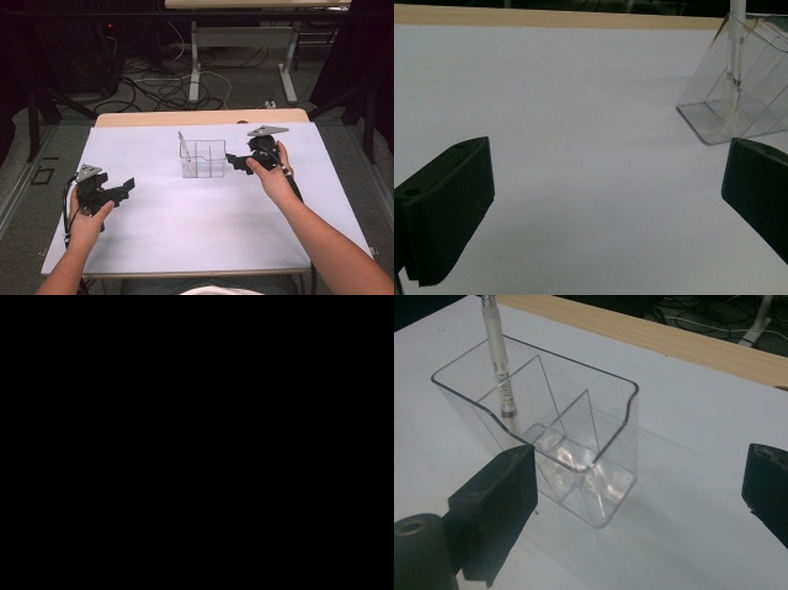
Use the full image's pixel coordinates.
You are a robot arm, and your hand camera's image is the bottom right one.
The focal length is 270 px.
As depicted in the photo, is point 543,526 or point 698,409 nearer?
point 543,526

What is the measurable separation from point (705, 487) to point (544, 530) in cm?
14.0

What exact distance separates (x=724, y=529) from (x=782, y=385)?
22.1 cm

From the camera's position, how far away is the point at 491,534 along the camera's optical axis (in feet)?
0.228

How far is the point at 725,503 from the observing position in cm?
21.3

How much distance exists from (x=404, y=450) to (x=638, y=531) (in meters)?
0.257

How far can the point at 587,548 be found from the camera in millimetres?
209

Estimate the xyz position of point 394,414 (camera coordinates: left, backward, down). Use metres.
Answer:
(0.231, -0.337, -0.033)

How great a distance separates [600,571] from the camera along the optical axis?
0.648ft

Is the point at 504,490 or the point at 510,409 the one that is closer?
the point at 504,490

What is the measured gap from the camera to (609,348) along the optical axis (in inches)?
14.52

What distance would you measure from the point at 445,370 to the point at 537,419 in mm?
100

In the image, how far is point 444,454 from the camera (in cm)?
28.9

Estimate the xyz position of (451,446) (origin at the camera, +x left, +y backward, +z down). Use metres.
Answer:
(0.146, -0.294, 0.005)

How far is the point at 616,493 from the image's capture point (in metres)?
0.224

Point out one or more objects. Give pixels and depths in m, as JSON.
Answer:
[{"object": "organizer", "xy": [626, 436], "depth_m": 0.172}]

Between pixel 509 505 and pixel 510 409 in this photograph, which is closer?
pixel 509 505

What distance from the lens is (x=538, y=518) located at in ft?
0.753
